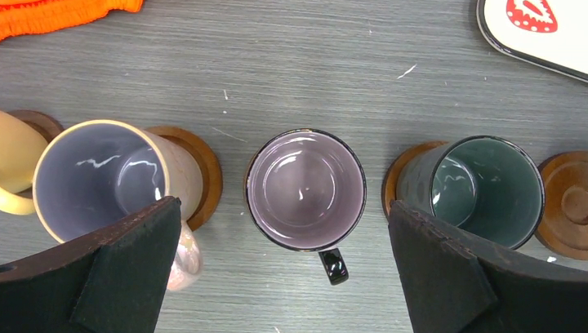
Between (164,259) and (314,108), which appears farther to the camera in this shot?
(314,108)

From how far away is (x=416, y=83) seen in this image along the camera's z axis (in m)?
0.362

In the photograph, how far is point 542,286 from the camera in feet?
0.199

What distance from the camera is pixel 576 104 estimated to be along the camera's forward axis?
1.213 ft

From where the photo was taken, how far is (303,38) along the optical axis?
0.358m

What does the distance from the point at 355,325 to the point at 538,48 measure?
1.117ft

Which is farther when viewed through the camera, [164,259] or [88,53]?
[88,53]

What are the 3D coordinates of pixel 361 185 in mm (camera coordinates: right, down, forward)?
(49, 14, 259)

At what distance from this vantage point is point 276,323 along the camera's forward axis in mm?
342

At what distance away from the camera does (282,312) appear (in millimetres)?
343

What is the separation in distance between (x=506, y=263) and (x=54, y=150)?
0.246m

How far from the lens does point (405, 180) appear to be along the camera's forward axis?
1.056 ft

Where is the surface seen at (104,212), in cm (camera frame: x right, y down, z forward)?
(-16.1, 3.9, 29.6)

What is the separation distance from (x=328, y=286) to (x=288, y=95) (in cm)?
19.4

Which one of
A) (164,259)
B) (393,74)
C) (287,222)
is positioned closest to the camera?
(164,259)

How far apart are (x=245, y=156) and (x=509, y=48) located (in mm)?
289

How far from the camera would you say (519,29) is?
14.42 inches

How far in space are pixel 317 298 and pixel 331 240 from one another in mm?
114

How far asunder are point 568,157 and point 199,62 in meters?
0.385

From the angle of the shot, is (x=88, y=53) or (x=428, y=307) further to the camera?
(x=88, y=53)

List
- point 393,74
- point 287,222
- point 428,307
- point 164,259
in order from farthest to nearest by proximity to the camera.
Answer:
point 393,74 → point 287,222 → point 164,259 → point 428,307

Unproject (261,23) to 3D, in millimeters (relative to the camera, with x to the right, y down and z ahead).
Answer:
(-33, -146, 357)

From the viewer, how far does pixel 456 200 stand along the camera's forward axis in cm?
34.9
